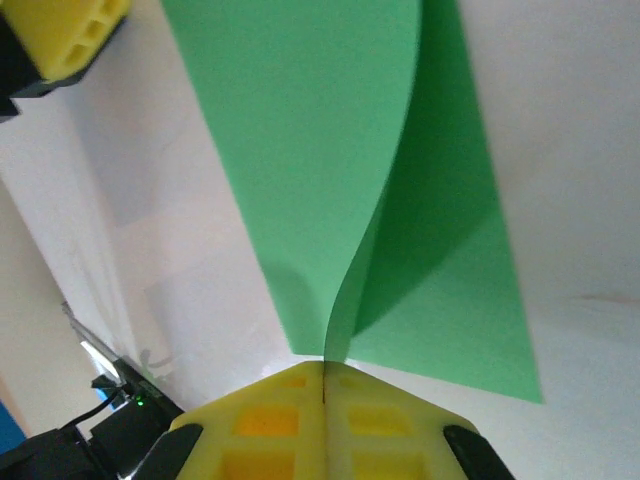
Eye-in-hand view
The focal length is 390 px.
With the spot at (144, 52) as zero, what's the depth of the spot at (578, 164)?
About -81 millimetres.

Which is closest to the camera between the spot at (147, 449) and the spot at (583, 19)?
The spot at (583, 19) is the nearer one.

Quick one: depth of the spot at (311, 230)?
It's about 134 millimetres away.

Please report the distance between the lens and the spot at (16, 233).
It's roughly 558 millimetres from the lens.

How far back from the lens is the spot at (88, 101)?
Looks like 211 millimetres.

